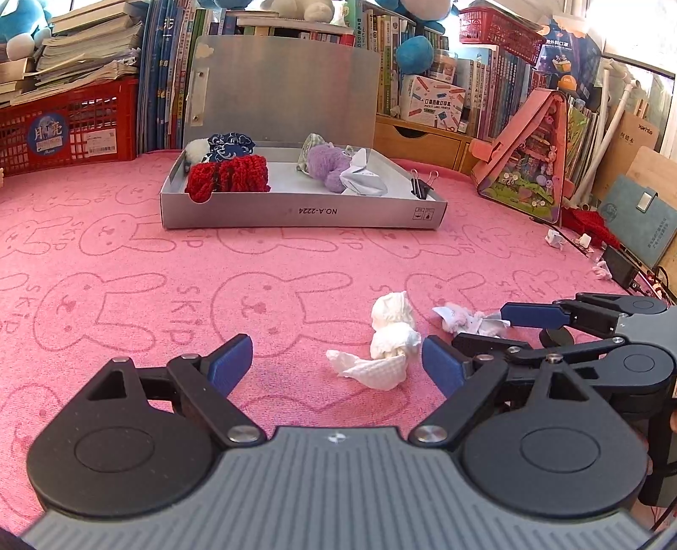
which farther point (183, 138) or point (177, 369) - Point (183, 138)
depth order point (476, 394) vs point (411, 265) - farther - Point (411, 265)
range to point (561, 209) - 48.7 centimeters
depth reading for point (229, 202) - 26.5 centimeters
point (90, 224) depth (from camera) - 24.4 centimeters
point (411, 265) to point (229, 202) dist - 17.2 centimeters
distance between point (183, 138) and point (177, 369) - 49.3 centimeters
